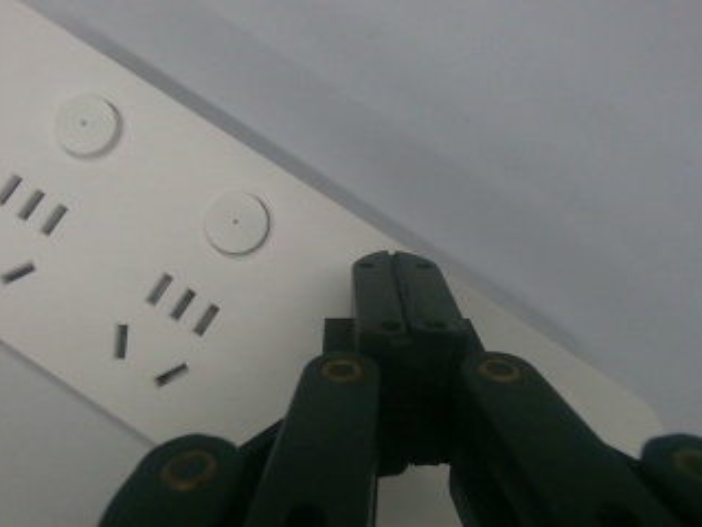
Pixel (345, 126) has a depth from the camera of 0.144 m.
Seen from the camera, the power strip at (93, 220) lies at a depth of 0.106 m.
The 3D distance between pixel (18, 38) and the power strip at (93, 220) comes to 0.047 m.
